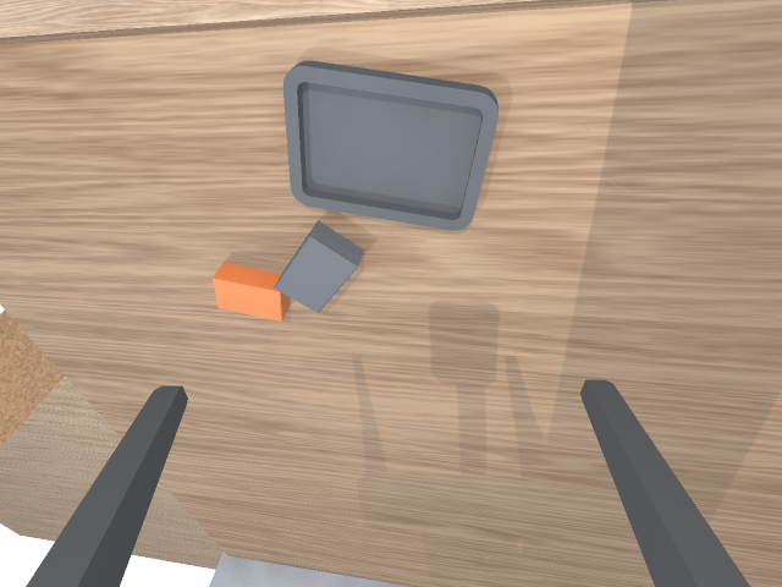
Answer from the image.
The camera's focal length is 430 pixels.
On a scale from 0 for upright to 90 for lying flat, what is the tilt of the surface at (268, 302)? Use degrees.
90
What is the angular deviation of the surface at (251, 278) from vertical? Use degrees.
0
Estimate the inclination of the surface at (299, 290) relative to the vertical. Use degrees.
90
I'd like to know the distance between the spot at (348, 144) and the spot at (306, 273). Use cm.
10
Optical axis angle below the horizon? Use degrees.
48
